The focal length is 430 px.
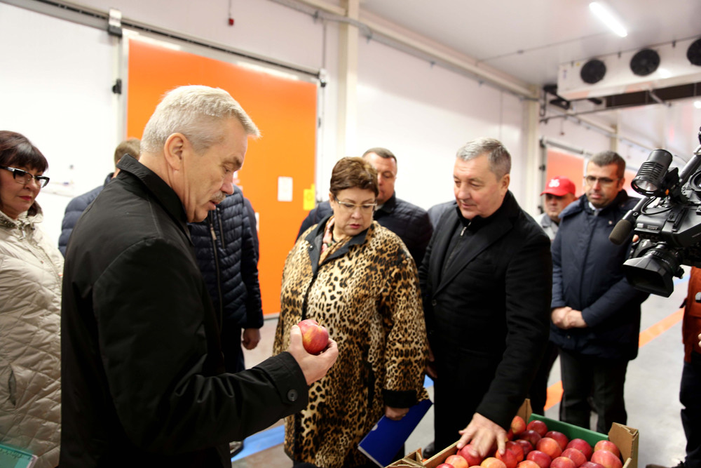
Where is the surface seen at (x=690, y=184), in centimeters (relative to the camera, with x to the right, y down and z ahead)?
(101, -15, 128)

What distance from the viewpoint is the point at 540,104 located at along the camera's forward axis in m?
8.94

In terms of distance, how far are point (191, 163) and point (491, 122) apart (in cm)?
794

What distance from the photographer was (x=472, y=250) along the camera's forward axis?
1.68 m

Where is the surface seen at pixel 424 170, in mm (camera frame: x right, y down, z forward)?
(1149, -980, 6738)

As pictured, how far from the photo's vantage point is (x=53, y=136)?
3414mm

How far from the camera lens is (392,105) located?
20.1 feet

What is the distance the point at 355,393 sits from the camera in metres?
1.68

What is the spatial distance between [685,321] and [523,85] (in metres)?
7.57

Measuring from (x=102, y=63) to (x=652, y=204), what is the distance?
4043 millimetres

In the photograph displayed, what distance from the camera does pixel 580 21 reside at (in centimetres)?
582

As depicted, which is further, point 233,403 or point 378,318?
point 378,318

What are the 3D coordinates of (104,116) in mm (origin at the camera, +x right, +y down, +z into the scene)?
(-2091, -994, 3680)

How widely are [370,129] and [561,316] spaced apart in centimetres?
398

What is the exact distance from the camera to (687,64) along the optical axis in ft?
20.3

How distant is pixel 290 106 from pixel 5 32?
2530 mm

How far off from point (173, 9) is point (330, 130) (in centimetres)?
209

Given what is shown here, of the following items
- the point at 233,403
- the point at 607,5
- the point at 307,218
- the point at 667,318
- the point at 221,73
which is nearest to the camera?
the point at 233,403

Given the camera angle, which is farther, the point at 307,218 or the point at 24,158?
the point at 307,218

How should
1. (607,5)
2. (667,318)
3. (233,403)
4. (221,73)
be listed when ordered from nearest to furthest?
(233,403)
(221,73)
(607,5)
(667,318)

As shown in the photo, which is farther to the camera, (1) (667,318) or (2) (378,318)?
(1) (667,318)

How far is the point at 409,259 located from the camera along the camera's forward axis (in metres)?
1.74

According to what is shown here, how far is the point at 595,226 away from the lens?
242cm
